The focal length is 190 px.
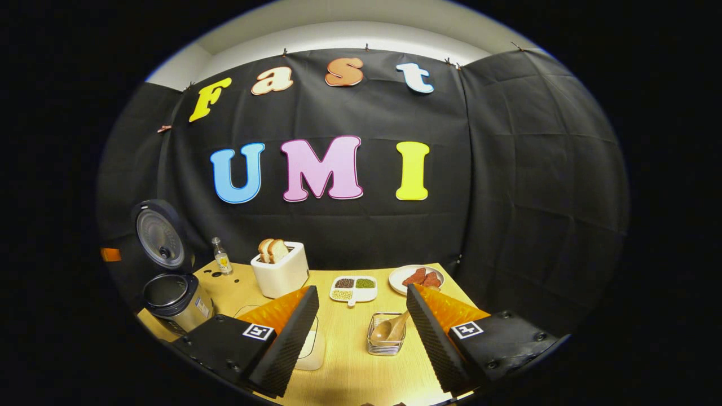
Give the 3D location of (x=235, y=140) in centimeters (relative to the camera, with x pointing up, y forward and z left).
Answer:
(37.7, 67.7, 63.2)

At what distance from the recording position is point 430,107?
0.791 meters

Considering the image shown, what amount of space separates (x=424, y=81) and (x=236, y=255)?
1533 millimetres

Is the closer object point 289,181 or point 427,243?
point 289,181

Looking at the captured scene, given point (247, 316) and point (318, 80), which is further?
point (318, 80)

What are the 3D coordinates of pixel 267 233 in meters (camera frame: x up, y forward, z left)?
(-0.138, 0.762, 0.450)

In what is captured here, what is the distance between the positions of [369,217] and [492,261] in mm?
684

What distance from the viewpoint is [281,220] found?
2.507 ft

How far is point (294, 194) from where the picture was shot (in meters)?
0.758

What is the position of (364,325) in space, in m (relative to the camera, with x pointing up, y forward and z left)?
(-0.358, 0.387, -0.006)

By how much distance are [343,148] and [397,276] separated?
2.108ft

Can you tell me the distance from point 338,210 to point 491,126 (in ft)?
3.179

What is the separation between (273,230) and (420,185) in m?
0.734

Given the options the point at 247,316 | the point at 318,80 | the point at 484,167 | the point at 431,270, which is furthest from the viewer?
the point at 484,167

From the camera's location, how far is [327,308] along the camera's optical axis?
1.523 feet

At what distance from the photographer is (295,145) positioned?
728 mm

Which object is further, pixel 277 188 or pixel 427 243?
pixel 427 243

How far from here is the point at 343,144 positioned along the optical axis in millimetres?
756

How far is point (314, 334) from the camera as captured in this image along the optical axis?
1.108ft

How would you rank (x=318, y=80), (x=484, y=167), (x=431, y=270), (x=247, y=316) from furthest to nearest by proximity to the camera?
(x=484, y=167) → (x=318, y=80) → (x=431, y=270) → (x=247, y=316)

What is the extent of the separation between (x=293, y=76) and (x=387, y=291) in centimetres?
120.5

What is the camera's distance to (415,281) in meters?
0.562

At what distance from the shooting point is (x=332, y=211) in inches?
30.99
